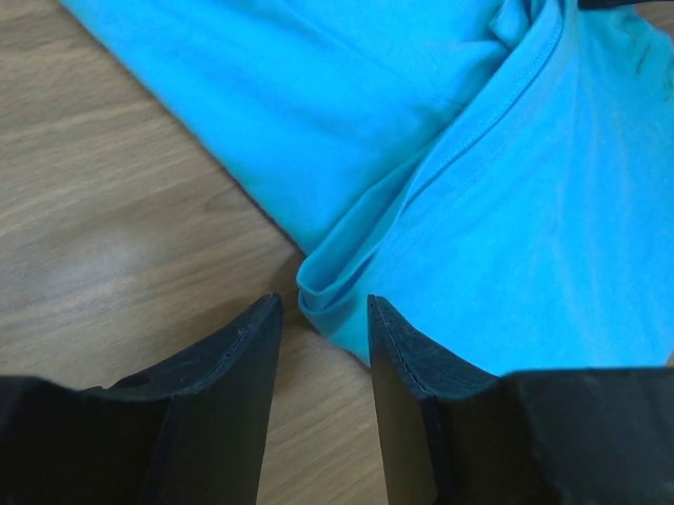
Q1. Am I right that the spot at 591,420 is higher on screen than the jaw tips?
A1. No.

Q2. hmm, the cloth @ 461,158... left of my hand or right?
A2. The answer is right.

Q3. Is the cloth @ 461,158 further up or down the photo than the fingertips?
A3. In the photo, the cloth @ 461,158 appears further up.

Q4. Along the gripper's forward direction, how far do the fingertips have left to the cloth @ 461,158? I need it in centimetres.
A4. 5 centimetres.

